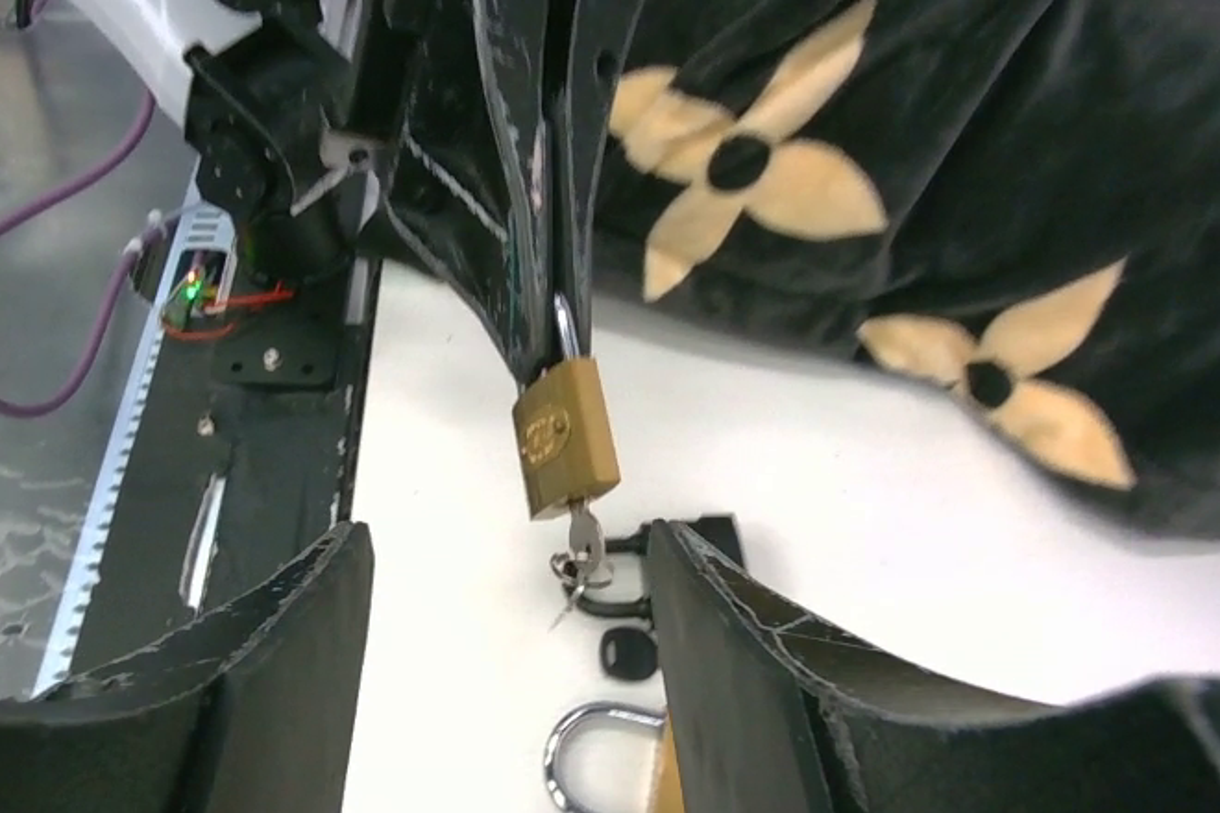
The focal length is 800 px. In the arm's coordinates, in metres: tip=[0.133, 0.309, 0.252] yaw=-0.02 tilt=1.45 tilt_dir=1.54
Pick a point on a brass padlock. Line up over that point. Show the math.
Brass padlock: pixel (561, 407)
Where the gripper would land: (484, 776)
Error right in the picture ≈ 0.012 m
Error up in the picture ≈ 0.044 m
Picture right, in the arm's axes = (cos(yaw), sin(yaw)) = (cos(-0.02), sin(-0.02)) = (1.000, -0.020)
Picture up, in the arm's axes = (-sin(yaw), cos(yaw)) = (0.020, 1.000)
Move = error right × picture right + error up × picture up = 0.012 × (1.000, -0.020) + 0.044 × (0.020, 1.000) = (0.013, 0.044) m
Target = tip + move = (0.133, 0.309) + (0.013, 0.044) = (0.146, 0.353) m
Distance to move = √(0.013² + 0.044²) = 0.046 m
Lined up to begin with (within 0.02 m)? 0.046 ≥ 0.02, so no
